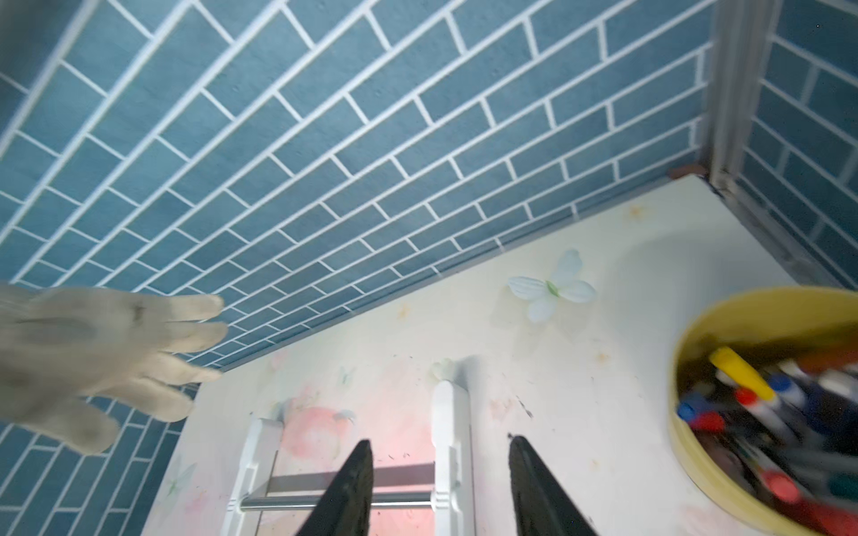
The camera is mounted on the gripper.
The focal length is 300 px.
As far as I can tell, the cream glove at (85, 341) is twenty-three centimetres from the camera.
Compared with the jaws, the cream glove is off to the left.
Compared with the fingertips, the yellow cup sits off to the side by twenty-one centimetres right.
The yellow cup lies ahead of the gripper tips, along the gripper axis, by nine centimetres.
